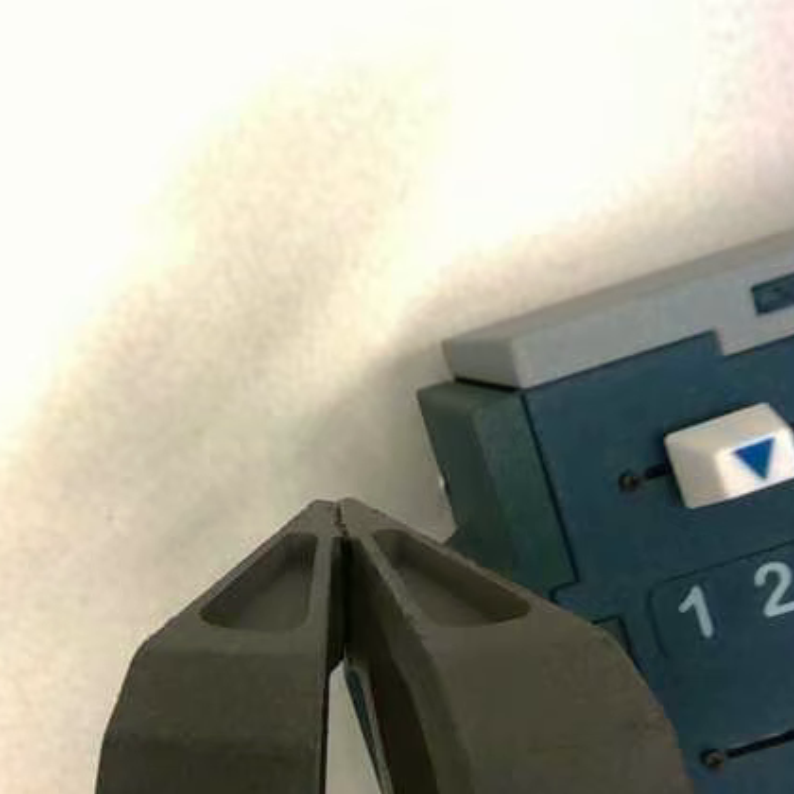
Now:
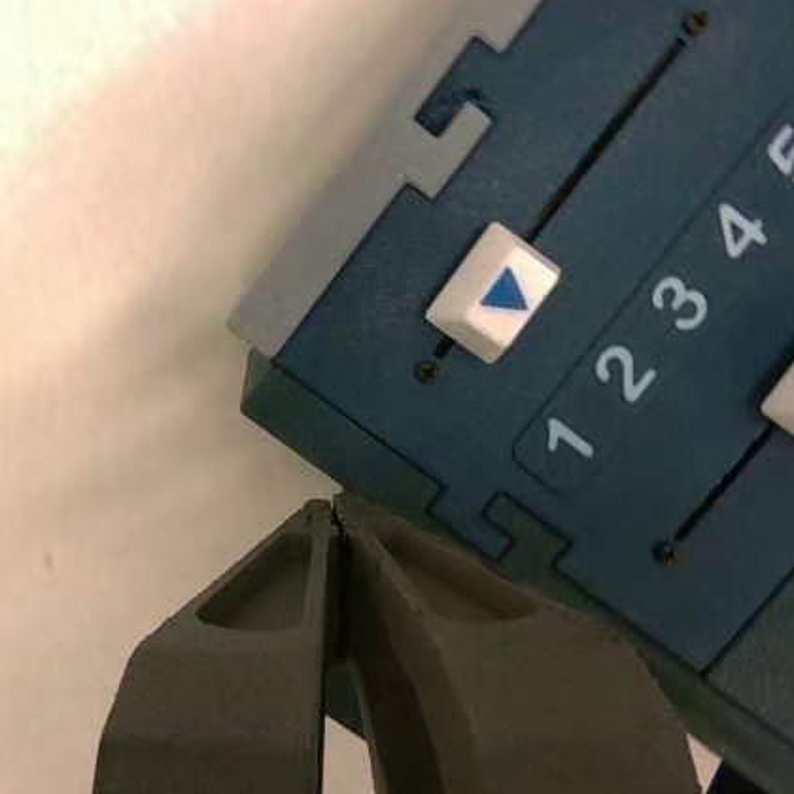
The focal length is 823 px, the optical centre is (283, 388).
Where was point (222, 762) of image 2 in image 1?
on the gripper
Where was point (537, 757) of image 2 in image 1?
on the gripper
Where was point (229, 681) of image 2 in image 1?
on the gripper
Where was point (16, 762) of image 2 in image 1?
out of view
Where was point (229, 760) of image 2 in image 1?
on the gripper
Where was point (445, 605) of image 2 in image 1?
on the gripper
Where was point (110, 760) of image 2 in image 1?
on the gripper
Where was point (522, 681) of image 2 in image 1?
on the gripper
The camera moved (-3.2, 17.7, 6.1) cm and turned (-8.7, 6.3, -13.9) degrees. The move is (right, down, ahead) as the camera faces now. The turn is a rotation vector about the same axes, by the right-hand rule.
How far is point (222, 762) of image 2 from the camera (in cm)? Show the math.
Match in image 1: it moves with the camera, so can't triangulate
Depth ≈ 6.9 cm
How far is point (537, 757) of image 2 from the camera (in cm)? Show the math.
Match in image 1: it moves with the camera, so can't triangulate
Depth ≈ 6.9 cm
